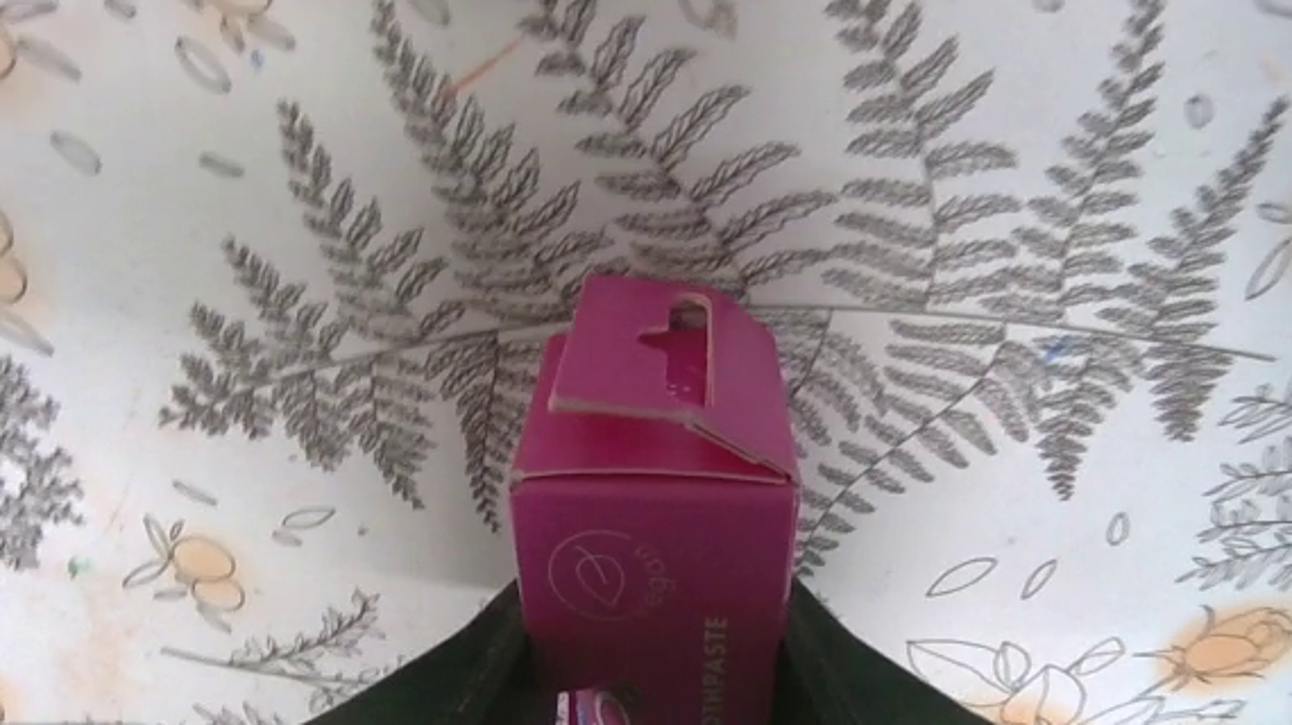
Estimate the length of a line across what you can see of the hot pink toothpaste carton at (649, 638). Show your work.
Actual size: about 2.9 cm
Edge pixels: (533, 638), (778, 638)
Apparent size = 778 - 533 = 245 px
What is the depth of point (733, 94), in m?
0.109
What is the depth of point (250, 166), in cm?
11.4
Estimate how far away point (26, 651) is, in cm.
16.2
